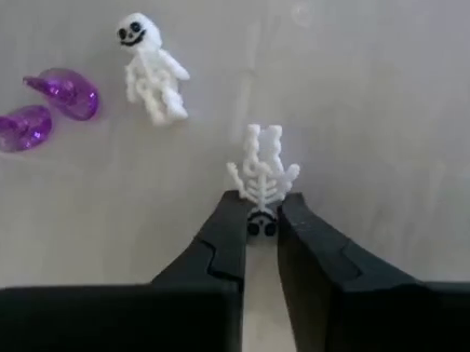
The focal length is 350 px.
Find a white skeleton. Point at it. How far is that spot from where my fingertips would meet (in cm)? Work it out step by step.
Where the fingertips would meet: pixel (270, 216), depth ≈ 10.9 cm
White skeleton: pixel (156, 70), depth ≈ 10.0 cm
Ahead = object depth - fingertip depth = 10.0 - 10.9 = -0.9 cm
Right of the fingertips ≈ -3.3 cm
Down from the fingertips ≈ -4.3 cm
Distance = √(ahead² + right² + down²) = √((-0.9)² + (-3.3)² + (-4.3)²) = 5.5 cm
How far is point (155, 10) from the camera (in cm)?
10.8
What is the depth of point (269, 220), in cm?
9.7
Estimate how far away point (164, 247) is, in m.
0.107
